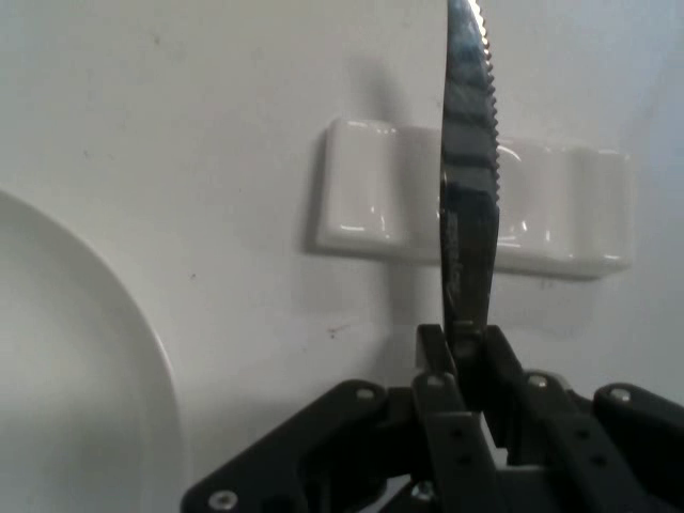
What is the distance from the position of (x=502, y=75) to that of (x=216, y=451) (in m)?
0.154

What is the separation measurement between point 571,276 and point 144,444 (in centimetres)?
14.4

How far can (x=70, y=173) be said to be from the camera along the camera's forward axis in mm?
205

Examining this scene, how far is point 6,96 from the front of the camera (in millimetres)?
206

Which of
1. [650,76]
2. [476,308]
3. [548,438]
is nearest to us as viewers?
[548,438]

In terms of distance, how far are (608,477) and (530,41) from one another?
165mm

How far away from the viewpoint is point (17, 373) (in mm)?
192

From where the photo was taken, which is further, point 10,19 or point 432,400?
point 10,19

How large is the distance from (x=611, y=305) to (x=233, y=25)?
0.510ft

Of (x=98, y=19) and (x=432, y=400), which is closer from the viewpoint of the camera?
(x=432, y=400)

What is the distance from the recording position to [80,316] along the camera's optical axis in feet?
0.621

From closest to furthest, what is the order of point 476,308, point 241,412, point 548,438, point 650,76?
point 548,438 → point 476,308 → point 241,412 → point 650,76

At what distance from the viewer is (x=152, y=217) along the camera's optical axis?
205 mm

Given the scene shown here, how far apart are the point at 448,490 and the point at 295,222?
0.414 ft

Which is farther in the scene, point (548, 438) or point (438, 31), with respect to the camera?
point (438, 31)

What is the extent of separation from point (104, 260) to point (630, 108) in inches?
7.13

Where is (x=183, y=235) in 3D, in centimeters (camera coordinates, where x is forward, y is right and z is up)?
(20.6, -5.1, 0.6)

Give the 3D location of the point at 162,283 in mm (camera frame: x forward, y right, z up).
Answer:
(203, -56, -9)

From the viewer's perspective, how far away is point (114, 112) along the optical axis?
20.8cm

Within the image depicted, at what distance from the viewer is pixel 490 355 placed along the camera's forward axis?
15.9cm

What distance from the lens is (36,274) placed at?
19.0 cm

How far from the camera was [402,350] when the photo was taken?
208 millimetres

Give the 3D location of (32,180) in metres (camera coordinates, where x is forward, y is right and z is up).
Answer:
(0.204, -0.097, 0.024)
